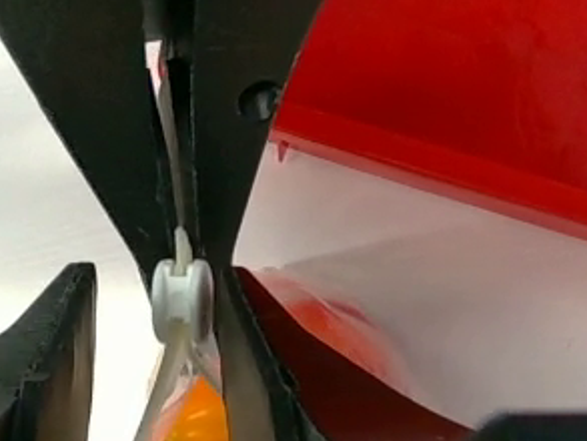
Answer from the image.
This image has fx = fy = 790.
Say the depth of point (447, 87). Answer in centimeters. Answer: It's 41.4 cm away.
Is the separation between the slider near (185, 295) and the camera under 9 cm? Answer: No
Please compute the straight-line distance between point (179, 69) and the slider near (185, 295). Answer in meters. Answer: Looks like 0.048 m.
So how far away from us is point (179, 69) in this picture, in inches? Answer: Around 5.2 in.
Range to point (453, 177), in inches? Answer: Roughly 13.0 in.
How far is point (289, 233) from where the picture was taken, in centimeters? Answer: I'd estimate 40.1 cm.
